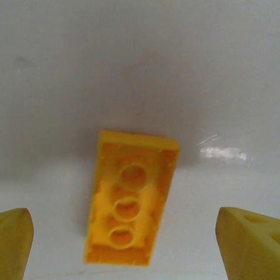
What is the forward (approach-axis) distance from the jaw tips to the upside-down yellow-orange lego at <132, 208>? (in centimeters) Roughly 1.3cm
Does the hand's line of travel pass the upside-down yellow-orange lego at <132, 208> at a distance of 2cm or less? Yep
